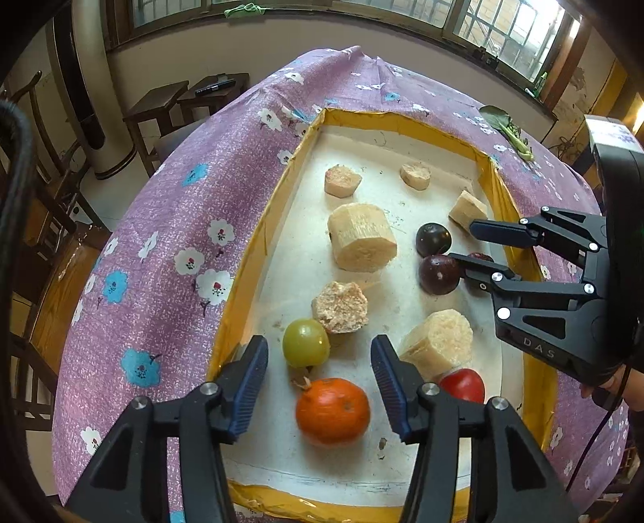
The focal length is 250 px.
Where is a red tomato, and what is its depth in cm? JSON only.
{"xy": [466, 386], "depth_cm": 10.7}
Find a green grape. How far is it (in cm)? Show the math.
Pixel: (305, 344)
Edge pixels: (301, 319), (309, 366)
Span in the image = √((309 - 301)² + (366 - 319)²) = 48 px
Actual span ≈ 2.4 cm
Depth = focal length × actual span / span in the image = 250 × 2.4 / 48 = 12.5 cm
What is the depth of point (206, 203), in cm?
14.1
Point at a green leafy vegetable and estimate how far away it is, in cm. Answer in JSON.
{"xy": [499, 120], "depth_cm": 35.5}
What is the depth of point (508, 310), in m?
0.10
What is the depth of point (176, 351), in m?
0.12
